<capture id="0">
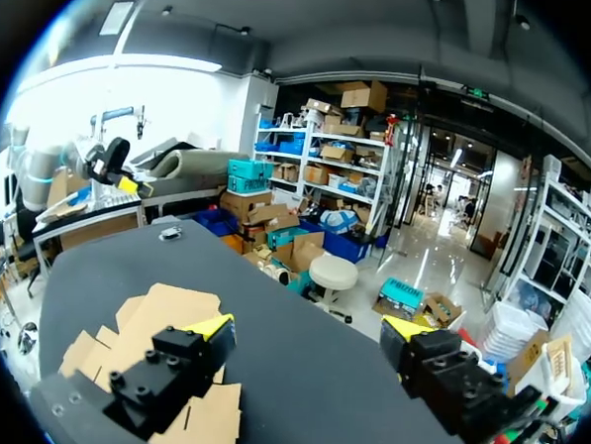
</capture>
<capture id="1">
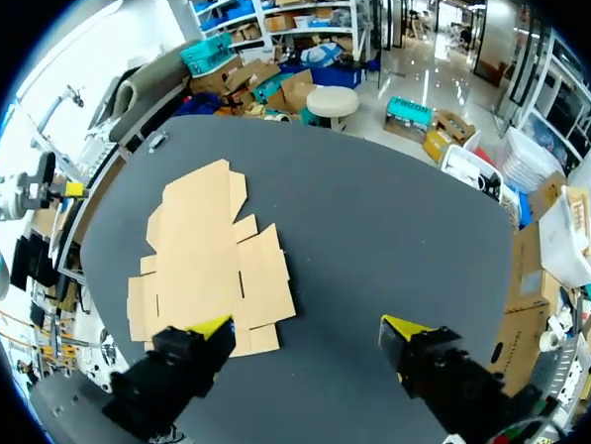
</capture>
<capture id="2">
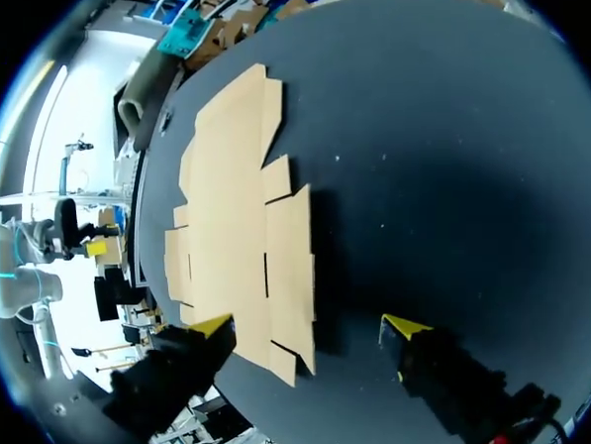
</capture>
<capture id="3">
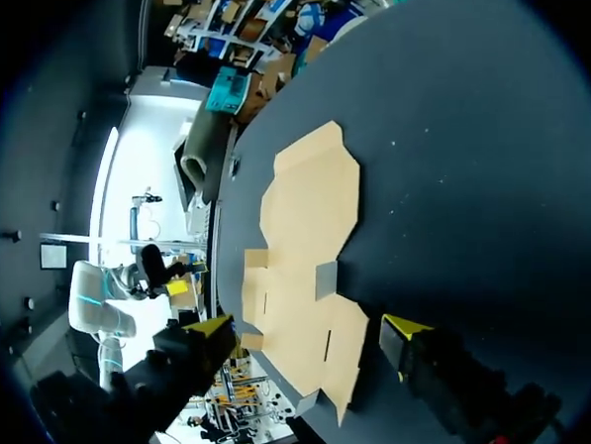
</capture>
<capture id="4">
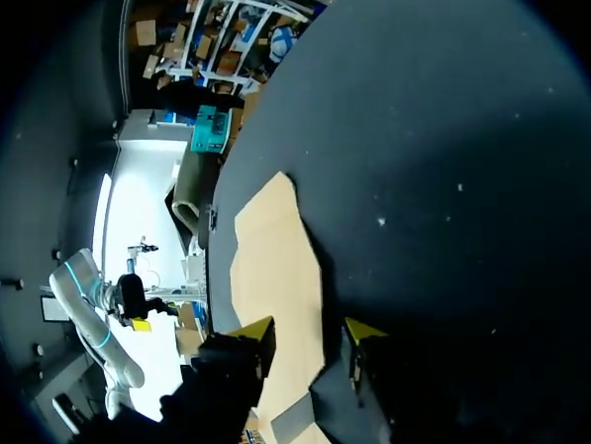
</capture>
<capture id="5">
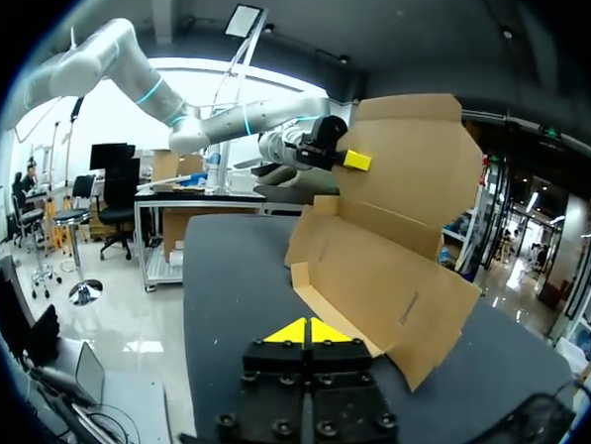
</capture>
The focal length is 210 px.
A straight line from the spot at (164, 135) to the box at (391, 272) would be 3.1 m long.
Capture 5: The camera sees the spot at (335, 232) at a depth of 0.4 m.
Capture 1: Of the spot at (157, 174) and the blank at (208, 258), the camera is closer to the blank at (208, 258).
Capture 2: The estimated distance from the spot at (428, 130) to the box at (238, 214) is 0.2 m.
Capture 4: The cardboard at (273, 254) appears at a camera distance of 0.2 m.
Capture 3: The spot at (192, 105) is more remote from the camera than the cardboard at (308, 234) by 2.6 m.
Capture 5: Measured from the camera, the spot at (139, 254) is 1.1 m away.
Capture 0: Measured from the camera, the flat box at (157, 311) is 0.3 m away.
